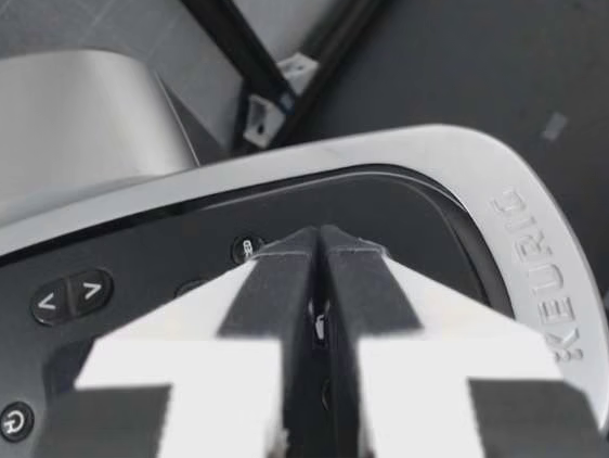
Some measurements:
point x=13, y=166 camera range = 21.1 cm
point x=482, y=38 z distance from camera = 49.0 cm
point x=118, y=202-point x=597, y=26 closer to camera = Point x=118, y=202
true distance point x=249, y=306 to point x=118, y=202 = 11.3 cm
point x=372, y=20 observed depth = 51.0 cm
